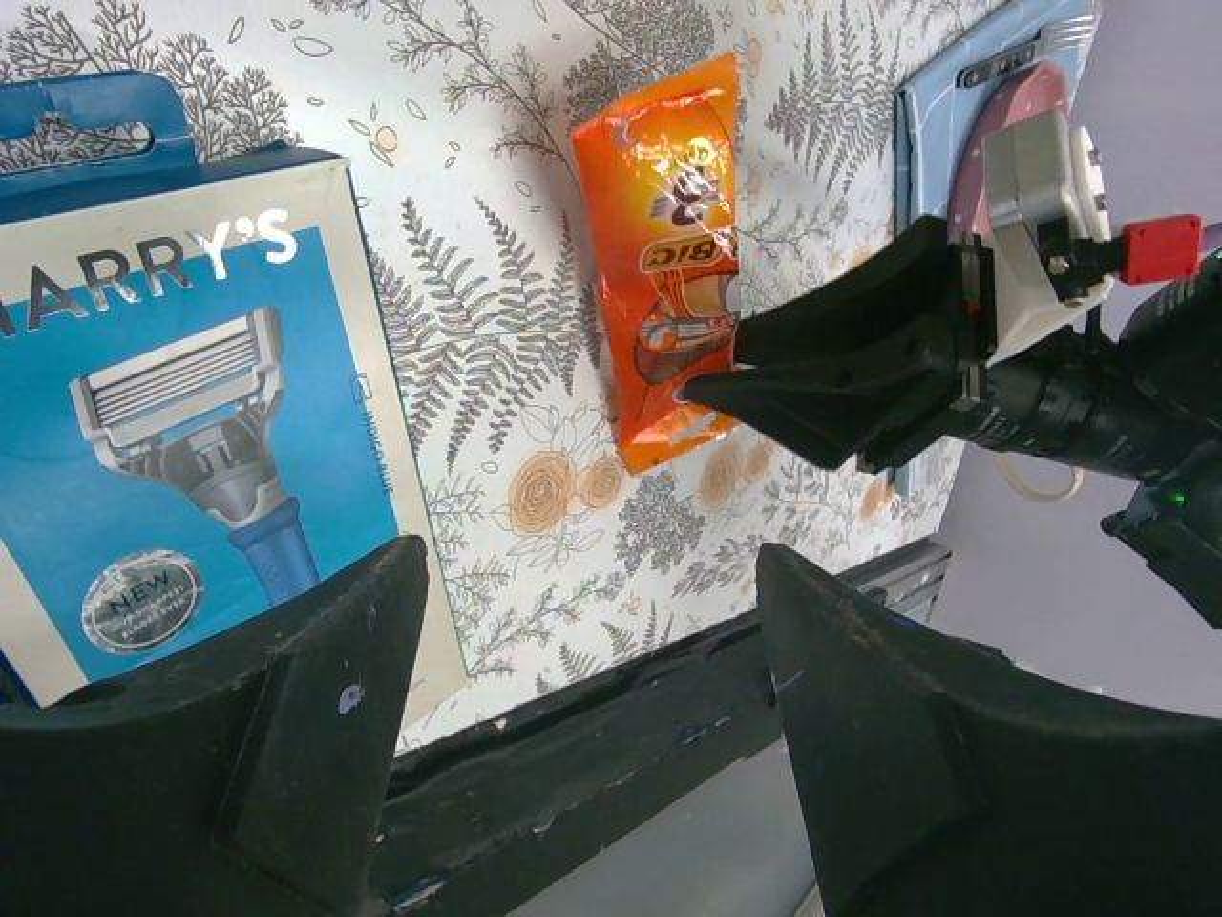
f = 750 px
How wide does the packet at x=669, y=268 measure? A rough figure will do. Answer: 2 inches.
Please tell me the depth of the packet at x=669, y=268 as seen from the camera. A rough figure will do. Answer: 12 inches.
